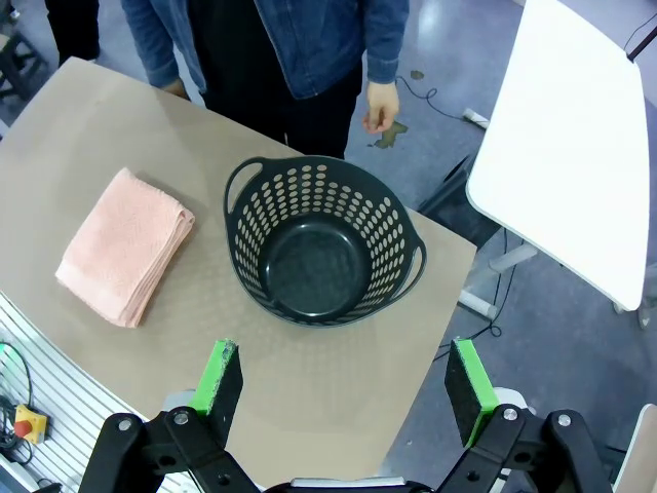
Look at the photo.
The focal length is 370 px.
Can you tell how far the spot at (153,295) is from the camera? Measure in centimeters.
~63.7 centimeters
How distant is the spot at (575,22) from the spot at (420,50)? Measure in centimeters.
~112.5 centimeters
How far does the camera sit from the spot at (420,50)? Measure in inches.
~81.1 inches
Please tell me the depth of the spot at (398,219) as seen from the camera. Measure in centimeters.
~53.2 centimeters
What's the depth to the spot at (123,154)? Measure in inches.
~27.9 inches
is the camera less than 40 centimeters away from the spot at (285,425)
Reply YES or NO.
NO
